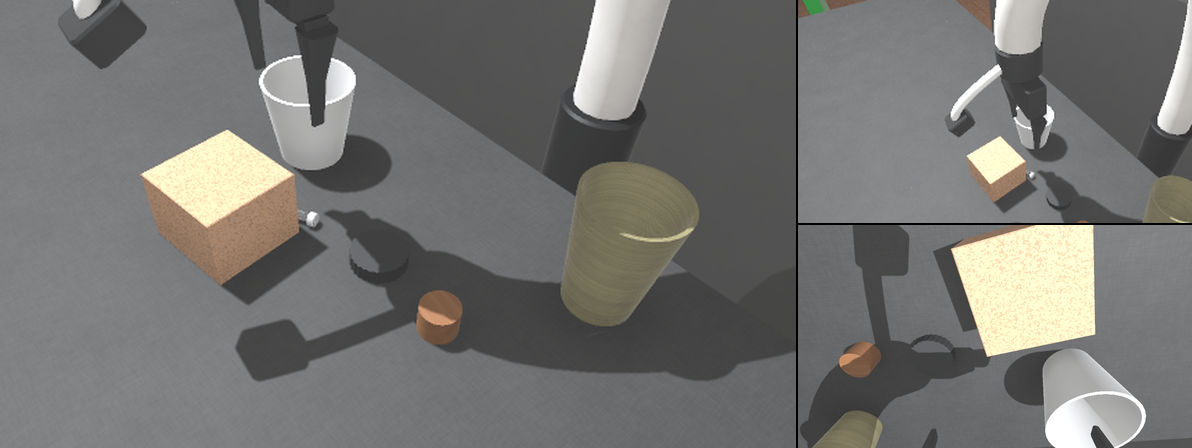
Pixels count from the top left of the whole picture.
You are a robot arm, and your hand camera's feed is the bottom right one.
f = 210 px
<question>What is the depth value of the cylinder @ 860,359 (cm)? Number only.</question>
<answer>21.7</answer>
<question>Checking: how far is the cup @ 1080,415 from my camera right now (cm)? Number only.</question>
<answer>23.1</answer>
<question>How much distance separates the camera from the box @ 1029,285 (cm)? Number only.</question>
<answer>13.6</answer>
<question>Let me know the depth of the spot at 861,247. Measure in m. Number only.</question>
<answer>0.185</answer>
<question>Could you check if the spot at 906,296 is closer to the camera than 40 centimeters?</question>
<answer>yep</answer>
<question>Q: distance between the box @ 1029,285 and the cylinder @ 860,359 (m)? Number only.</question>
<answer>0.190</answer>
